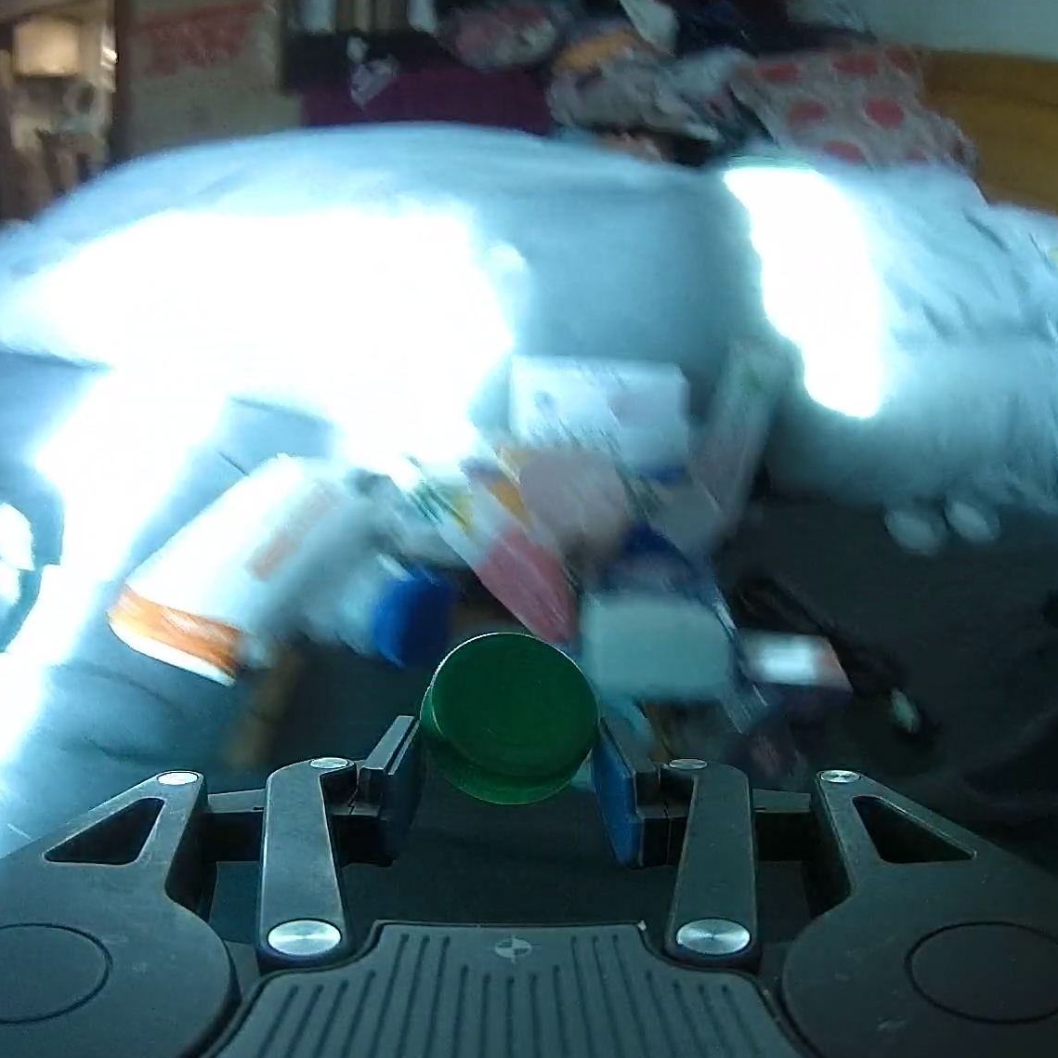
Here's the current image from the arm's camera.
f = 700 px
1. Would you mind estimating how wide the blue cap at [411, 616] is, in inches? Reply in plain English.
The real width of the blue cap at [411, 616] is roughly 1.2 in.
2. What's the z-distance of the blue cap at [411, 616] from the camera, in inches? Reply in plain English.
The distance between the lens and the blue cap at [411, 616] is 10.5 in.
